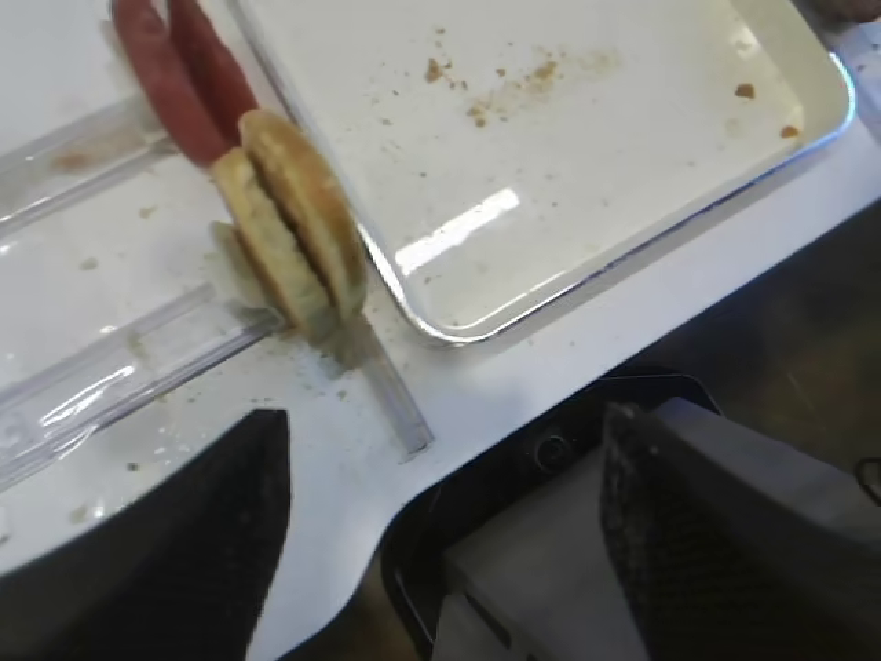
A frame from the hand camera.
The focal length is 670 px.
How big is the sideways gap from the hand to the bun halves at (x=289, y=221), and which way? 0.055 m left
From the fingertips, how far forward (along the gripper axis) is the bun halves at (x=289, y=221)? 0.139 m
